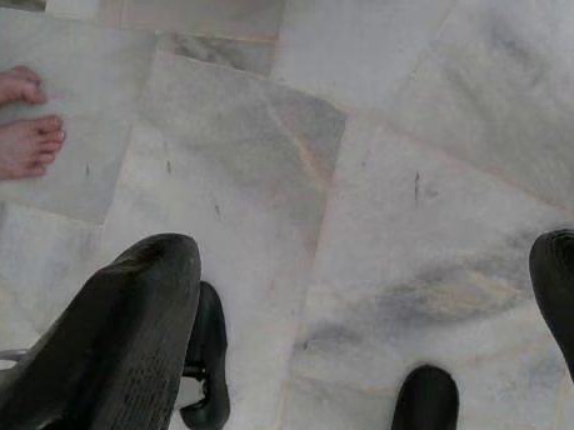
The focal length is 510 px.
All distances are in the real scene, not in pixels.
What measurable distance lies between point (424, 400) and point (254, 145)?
406mm

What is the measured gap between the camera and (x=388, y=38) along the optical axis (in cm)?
71.4

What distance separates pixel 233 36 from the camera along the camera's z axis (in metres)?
0.769

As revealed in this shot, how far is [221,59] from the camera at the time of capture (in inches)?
30.23

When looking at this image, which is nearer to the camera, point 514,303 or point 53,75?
point 514,303

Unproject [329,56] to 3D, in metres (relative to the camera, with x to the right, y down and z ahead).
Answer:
(0.060, -0.227, 0.728)

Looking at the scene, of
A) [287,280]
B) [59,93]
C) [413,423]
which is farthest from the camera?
[59,93]

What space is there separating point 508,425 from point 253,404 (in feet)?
1.060

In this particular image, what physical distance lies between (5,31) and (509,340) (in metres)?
0.940

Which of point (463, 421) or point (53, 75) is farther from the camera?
point (53, 75)

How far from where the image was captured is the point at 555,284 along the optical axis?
0.300ft

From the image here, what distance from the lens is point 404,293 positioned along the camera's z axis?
660 millimetres

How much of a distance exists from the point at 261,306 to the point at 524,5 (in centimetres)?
54.7

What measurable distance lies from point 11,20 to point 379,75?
0.652 meters

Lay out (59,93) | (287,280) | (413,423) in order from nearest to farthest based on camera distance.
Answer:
1. (413,423)
2. (287,280)
3. (59,93)

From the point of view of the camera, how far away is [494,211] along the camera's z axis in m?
0.653

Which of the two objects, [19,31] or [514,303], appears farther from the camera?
[19,31]

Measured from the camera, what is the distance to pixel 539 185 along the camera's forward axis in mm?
649

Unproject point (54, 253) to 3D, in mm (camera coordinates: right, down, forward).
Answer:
(-361, 59, 790)

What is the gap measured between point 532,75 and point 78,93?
68.3 centimetres

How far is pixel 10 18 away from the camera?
2.923 feet

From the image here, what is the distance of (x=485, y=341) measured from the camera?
0.633m

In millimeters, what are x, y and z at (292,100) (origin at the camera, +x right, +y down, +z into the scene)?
(6, -164, 731)
